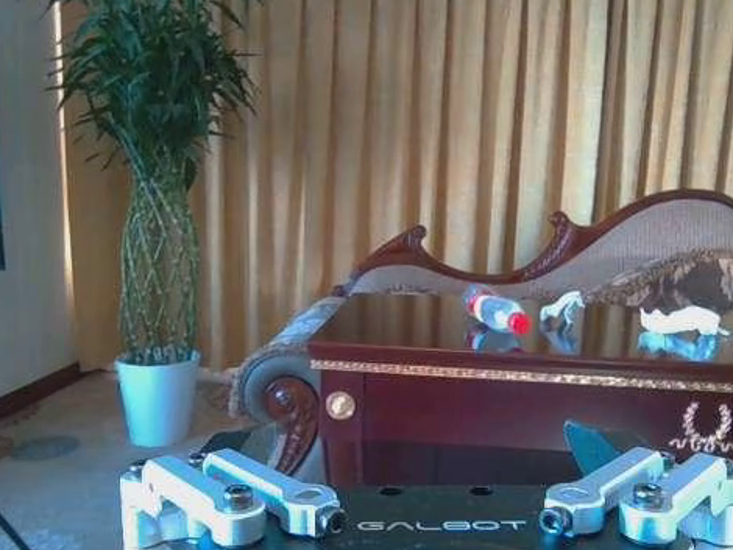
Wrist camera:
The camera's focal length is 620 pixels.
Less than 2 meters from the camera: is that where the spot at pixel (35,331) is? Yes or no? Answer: no
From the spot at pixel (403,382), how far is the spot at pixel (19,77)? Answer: approx. 2.71 meters
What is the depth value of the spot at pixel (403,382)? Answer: approx. 0.92 meters
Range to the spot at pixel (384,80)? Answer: approx. 2.96 meters
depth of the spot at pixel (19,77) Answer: approx. 2.82 meters
